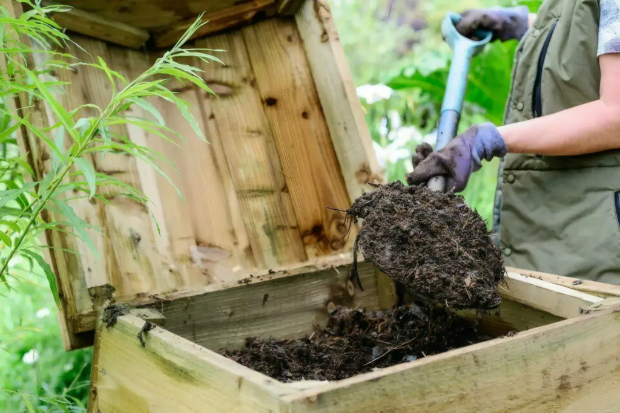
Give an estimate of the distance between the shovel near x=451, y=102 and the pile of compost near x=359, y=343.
about 0.63 m

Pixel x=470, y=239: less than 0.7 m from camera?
no

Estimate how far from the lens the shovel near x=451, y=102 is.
about 1.85 m

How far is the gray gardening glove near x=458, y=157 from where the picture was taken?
about 1.61 m

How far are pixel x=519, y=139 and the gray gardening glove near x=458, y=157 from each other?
about 0.13 m

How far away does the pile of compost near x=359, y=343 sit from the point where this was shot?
about 1.54 m

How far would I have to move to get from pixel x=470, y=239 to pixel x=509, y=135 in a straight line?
about 0.31 m

